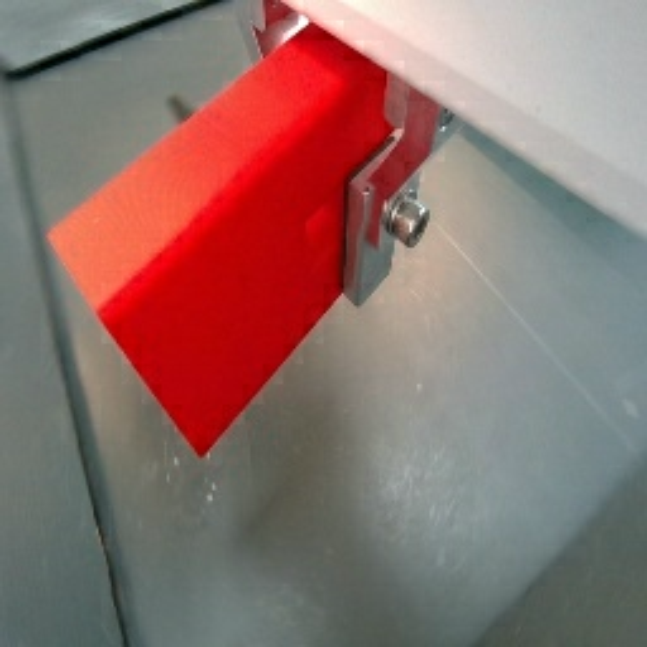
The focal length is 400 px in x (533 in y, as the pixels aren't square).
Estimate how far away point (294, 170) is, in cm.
10.0
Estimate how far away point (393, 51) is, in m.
0.081
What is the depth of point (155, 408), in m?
0.228
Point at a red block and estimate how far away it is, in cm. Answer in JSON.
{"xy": [218, 251], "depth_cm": 9.3}
